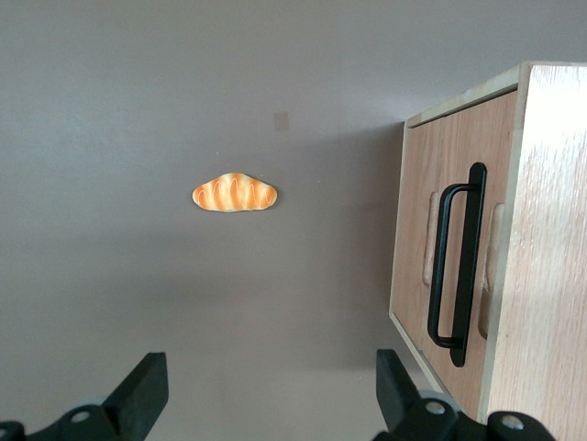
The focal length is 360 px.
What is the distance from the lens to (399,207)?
1.960 ft

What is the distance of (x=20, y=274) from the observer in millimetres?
630

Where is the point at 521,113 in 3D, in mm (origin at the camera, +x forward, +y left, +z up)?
(267, -170, 85)

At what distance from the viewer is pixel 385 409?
131mm

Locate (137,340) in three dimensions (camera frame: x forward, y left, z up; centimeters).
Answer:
(64.8, 29.2, -21.0)

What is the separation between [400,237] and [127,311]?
0.50 meters

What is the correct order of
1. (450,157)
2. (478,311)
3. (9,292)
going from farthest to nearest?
(9,292) > (450,157) > (478,311)

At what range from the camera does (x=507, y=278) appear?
0.930ft

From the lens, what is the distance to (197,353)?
2.129 ft

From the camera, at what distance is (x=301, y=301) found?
2.066 feet

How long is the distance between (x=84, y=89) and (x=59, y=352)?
472 millimetres

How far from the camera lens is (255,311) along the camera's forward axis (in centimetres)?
63.4

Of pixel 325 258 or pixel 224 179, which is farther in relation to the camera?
pixel 325 258

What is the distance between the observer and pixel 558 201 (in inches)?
10.72

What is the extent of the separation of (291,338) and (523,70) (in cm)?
52.5

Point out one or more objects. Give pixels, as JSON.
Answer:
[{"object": "top drawer", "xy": [449, 248]}]

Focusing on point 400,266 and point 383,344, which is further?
point 383,344

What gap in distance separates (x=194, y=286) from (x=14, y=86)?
0.44 m
